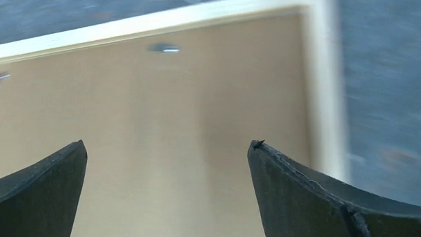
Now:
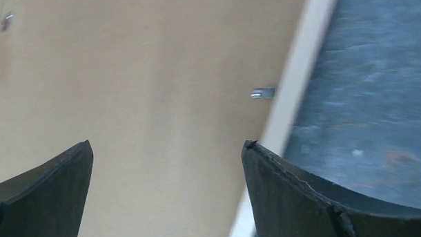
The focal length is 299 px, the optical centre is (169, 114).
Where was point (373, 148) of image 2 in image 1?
[370, 151]
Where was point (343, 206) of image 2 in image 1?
on the gripper
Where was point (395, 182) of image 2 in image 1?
[400, 183]
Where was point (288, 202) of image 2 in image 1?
on the gripper
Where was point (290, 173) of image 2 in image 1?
on the gripper
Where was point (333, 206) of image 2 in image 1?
on the gripper
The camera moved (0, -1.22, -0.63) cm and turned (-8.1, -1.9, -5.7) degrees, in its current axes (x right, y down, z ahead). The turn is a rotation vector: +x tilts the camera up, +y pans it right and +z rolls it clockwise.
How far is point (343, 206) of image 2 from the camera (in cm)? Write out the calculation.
Same point in image 1: it moves with the camera, so can't triangulate
Estimated depth ~ 7.0 cm
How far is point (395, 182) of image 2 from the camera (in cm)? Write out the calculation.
Same point in image 1: (400, 183)
Lens distortion: small
Without the rotation = (400, 183) rotated by (8.1, 1.9, 5.7) degrees = (403, 164)
Shift in y = 164 - 182 = -18 px
Pixels from centre = 164 - 114 = 50 px
Depth = (focal length * move down - pixels from centre * move ahead) / shift = (299 * (-1.22) - 50 * (-0.63)) / (-18) = (-364.78 - (-31.5)) / (-18) = -333.28 / (-18) = 18.5 cm
